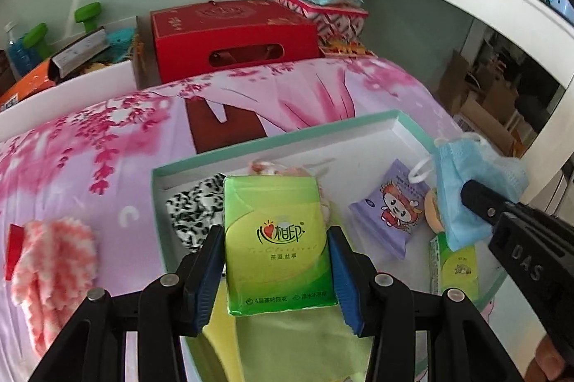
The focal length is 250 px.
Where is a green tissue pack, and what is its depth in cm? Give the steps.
Position in the image: (275, 238)
Opposite edges: (225, 246), (326, 240)
Span in pixels = √((326 − 225)² + (246 − 240)²) = 101 px
Physical span ≈ 4.4 cm
Distance = focal length × physical span / span in pixels = 250 × 4.4 / 101 = 10.9 cm
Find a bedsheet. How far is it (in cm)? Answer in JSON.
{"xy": [85, 166], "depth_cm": 22.5}
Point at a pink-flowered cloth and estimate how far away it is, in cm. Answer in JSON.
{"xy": [67, 248], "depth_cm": 15.3}
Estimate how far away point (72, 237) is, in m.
0.159
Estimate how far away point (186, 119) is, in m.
0.285
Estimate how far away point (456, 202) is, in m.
0.139
